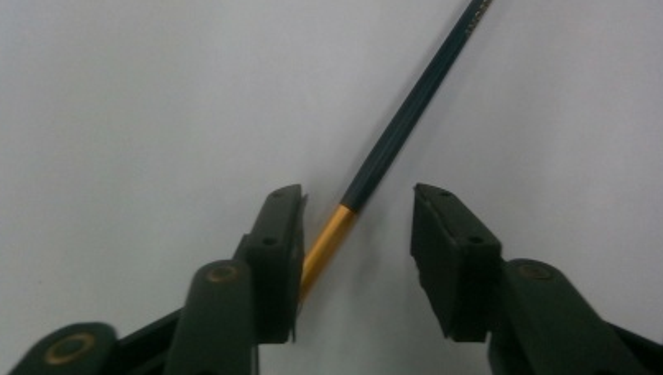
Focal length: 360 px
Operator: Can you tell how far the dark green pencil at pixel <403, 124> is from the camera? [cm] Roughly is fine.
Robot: The dark green pencil at pixel <403, 124> sits about 12 centimetres away.
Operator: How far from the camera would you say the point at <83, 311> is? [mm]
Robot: It's 123 millimetres away.
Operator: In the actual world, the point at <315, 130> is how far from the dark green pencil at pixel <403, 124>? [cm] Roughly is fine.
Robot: 3 centimetres
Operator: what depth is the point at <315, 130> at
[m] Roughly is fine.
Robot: The camera is 0.13 metres from the point at <315, 130>.
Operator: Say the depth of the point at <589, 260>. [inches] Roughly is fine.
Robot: About 5 inches from the camera.
